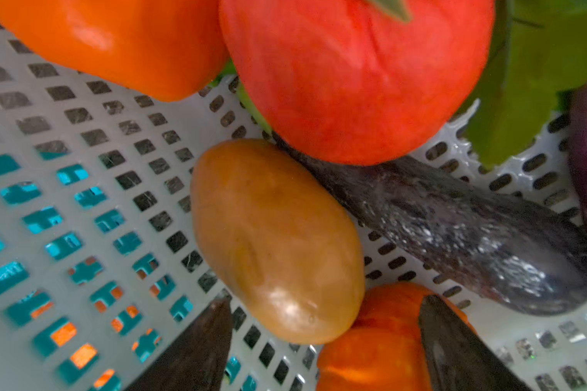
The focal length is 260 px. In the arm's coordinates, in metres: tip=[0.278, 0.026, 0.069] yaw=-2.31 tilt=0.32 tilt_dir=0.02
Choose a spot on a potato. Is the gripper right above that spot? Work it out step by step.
Potato: pixel (277, 242)
Spot straight below the gripper: (324, 310)
Error right in the image ≈ -0.014 m
Error up in the image ≈ 0.026 m
Image right, in the arm's axes = (cos(yaw), sin(yaw)) = (cos(-2.31), sin(-2.31)) = (-0.674, -0.739)
Image up, in the arm's axes = (-sin(yaw), cos(yaw)) = (0.739, -0.674)
Move = error right × image right + error up × image up = -0.014 × (-0.674, -0.739) + 0.026 × (0.739, -0.674) = (0.029, -0.007) m
Target = tip + move = (0.278, 0.026) + (0.029, -0.007) = (0.307, 0.019) m
Length of the move = √(0.029² + (-0.007)²) = 0.030 m
Lined up (within 0.02 m)? 0.030 ≥ 0.02, so no
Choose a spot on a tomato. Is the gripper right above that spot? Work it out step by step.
Tomato: pixel (357, 53)
Spot straight below the gripper: (324, 310)
Error right in the image ≈ 0.012 m
Error up in the image ≈ 0.079 m
Image right, in the arm's axes = (cos(yaw), sin(yaw)) = (cos(-2.31), sin(-2.31)) = (-0.674, -0.739)
Image up, in the arm's axes = (-sin(yaw), cos(yaw)) = (0.739, -0.674)
Move = error right × image right + error up × image up = 0.012 × (-0.674, -0.739) + 0.079 × (0.739, -0.674) = (0.050, -0.062) m
Target = tip + move = (0.278, 0.026) + (0.050, -0.062) = (0.328, -0.036) m
Length of the move = √(0.050² + (-0.062)²) = 0.080 m
Lined up (within 0.02 m)? 0.080 ≥ 0.02, so no
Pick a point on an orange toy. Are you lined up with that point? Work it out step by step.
Orange toy: pixel (378, 342)
Spot straight below the gripper: (324, 310)
Error right in the image ≈ 0.020 m
Error up in the image ≈ -0.016 m
Image right, in the arm's axes = (cos(yaw), sin(yaw)) = (cos(-2.31), sin(-2.31)) = (-0.674, -0.739)
Image up, in the arm's axes = (-sin(yaw), cos(yaw)) = (0.739, -0.674)
Move = error right × image right + error up × image up = 0.020 × (-0.674, -0.739) + (-0.016) × (0.739, -0.674) = (-0.025, -0.004) m
Target = tip + move = (0.278, 0.026) + (-0.025, -0.004) = (0.253, 0.022) m
Length of the move = √((-0.025)² + (-0.004)²) = 0.025 m
Lined up (within 0.02 m)? 0.025 ≥ 0.02, so no
